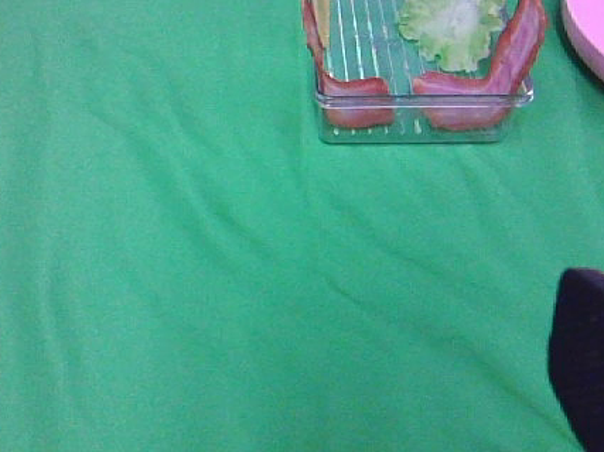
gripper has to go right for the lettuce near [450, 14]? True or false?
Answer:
true
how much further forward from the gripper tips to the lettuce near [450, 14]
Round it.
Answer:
The lettuce near [450, 14]: 42 cm.
